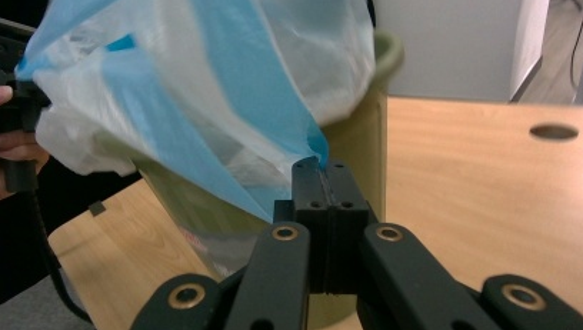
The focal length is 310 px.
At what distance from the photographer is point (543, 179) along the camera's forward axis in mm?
338

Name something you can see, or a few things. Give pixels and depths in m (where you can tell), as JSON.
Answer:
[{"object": "blue band", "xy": [246, 73]}, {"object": "bin", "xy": [352, 150], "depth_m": 0.188}]

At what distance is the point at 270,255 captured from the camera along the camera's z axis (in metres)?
0.064

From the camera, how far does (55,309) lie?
4.028 feet

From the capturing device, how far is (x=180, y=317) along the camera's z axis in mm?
51

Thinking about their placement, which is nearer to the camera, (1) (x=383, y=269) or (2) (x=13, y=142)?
(1) (x=383, y=269)

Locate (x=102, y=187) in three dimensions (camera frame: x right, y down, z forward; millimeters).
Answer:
(-711, 86, 1159)

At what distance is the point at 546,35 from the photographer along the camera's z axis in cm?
257.1

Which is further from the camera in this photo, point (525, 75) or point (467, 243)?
point (525, 75)

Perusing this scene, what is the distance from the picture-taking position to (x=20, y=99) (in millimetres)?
267

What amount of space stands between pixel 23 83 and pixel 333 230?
32.3cm

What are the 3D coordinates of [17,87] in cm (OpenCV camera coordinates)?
(-23.8, -6.7, 26.8)

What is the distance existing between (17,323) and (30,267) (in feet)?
0.994

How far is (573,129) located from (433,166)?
0.625ft

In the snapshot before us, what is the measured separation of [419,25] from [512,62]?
1.676 feet

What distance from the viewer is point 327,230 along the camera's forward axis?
81 mm

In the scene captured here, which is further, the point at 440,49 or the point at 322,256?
the point at 440,49

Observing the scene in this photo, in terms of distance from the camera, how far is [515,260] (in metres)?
0.264
